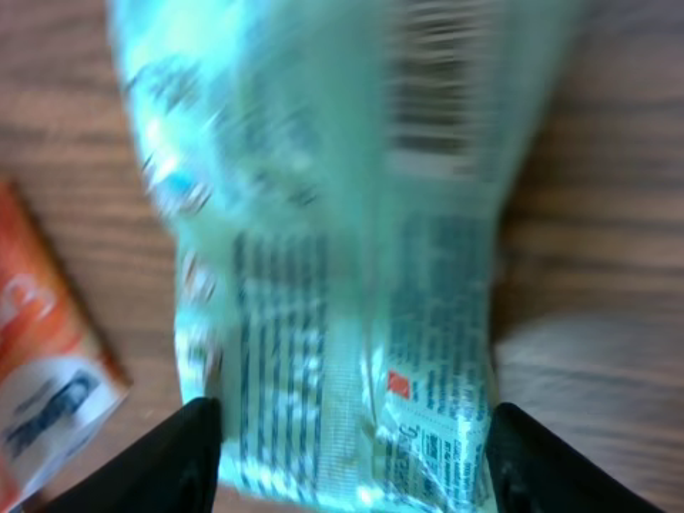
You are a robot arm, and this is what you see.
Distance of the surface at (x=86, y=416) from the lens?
13.7 cm, roughly.
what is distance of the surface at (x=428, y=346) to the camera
I'd estimate 8.9 cm.
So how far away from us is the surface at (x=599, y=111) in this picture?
The surface at (x=599, y=111) sits about 8.4 cm away.
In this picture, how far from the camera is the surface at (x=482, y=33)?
I'd say 8.0 cm.
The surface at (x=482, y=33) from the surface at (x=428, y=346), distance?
~5.8 cm
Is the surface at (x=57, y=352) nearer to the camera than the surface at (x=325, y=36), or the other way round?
The surface at (x=325, y=36) is the nearer one.
